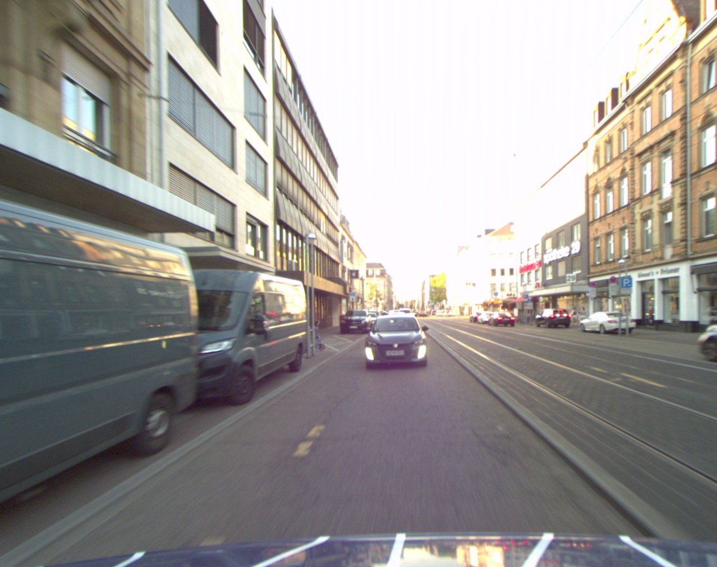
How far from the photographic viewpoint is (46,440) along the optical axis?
11.4ft

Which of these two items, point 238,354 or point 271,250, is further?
point 271,250

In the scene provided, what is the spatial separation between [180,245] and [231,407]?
312 inches

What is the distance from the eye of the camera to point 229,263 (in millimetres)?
13787

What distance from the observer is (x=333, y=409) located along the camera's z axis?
7539 mm

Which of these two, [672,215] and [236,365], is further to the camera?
[672,215]

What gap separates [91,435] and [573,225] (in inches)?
1726

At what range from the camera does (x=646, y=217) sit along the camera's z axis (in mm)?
27601

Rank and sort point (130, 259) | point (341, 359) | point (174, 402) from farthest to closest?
point (341, 359)
point (174, 402)
point (130, 259)

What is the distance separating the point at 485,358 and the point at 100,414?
36.6ft

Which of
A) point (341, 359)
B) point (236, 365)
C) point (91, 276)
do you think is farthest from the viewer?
point (341, 359)

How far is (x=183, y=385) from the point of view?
5.62 meters

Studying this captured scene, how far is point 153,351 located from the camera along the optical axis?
16.4 ft

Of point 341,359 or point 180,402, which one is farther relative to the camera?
point 341,359

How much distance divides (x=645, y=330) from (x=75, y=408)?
31.3 m

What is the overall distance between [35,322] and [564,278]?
45.8 metres

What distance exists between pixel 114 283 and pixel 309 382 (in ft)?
22.5

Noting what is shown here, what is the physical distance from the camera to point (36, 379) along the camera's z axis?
3421 millimetres

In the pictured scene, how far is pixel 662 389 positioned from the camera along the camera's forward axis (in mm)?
7628

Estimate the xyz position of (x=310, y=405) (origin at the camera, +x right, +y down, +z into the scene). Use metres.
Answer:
(-0.83, 2.26, 7.95)

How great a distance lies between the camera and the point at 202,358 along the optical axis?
7.13 meters

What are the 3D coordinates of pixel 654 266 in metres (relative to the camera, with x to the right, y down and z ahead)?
(19.23, -1.11, 26.49)

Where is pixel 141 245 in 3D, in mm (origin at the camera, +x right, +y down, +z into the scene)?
(-5356, -891, 11703)
